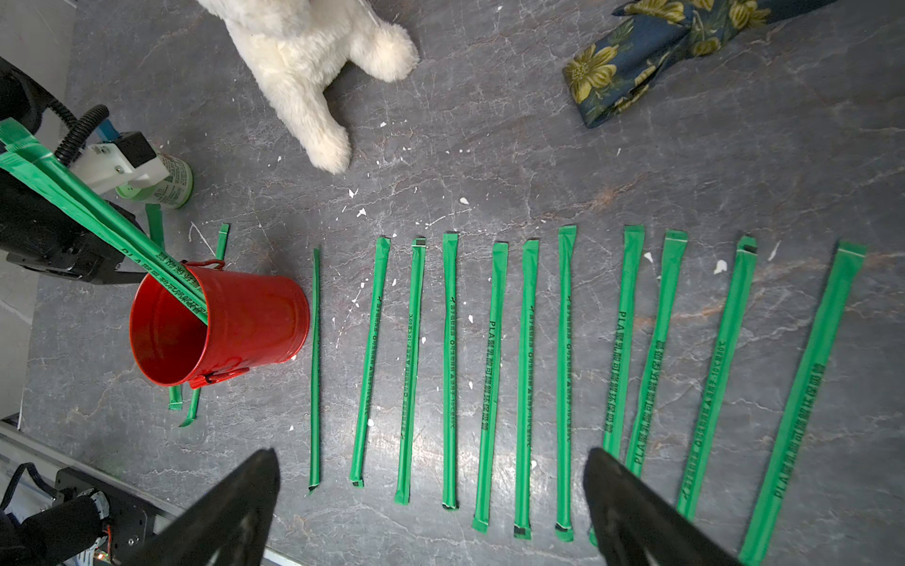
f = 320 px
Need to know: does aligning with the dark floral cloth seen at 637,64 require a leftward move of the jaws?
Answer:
No.
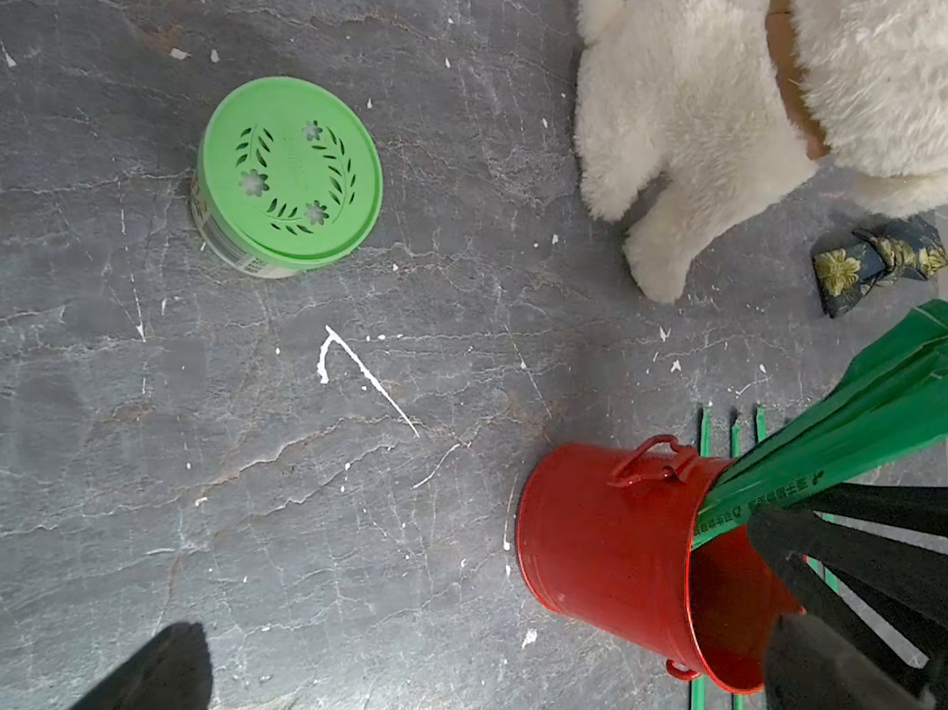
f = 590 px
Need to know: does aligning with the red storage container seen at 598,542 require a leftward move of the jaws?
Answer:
No.
